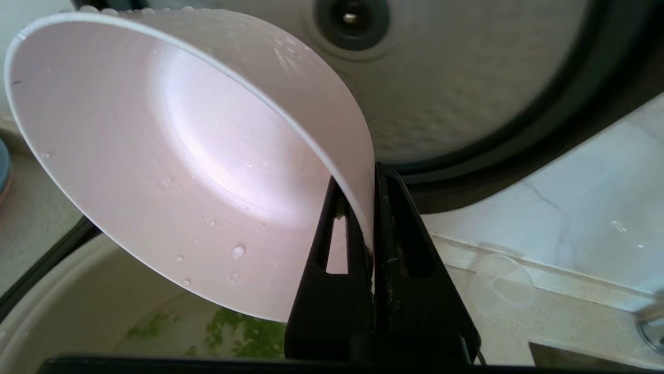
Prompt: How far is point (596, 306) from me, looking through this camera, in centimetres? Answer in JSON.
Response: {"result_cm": 58.6}

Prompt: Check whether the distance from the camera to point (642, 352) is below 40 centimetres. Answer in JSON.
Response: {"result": false}

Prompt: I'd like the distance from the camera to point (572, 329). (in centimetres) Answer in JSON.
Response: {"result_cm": 53.9}

